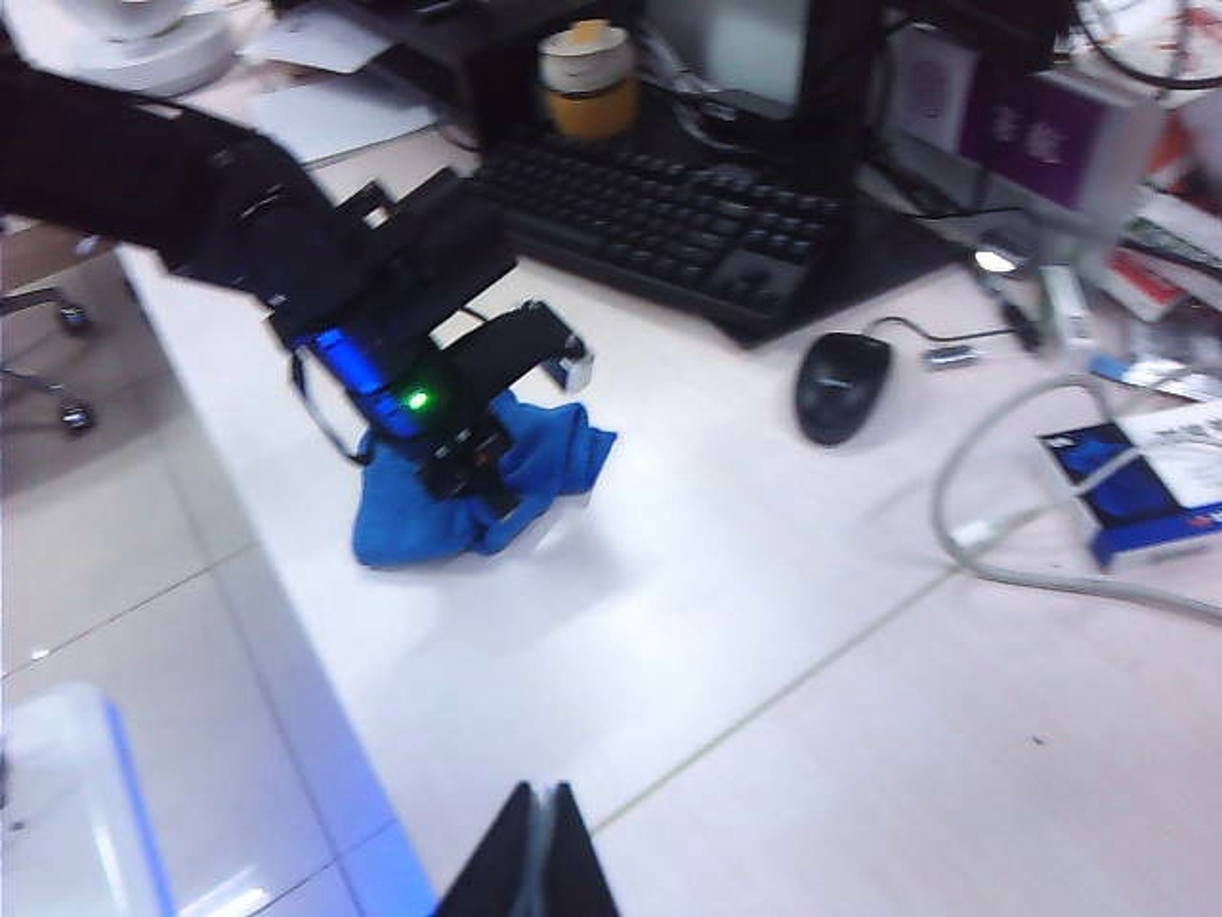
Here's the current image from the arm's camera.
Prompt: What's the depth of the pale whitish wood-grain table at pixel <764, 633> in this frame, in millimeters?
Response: 510 millimeters

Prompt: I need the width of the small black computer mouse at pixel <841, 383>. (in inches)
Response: 2.4 inches

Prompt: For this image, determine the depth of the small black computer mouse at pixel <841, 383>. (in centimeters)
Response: 59.9 centimeters

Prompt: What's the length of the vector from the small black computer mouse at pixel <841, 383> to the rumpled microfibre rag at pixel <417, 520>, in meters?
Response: 0.299 meters

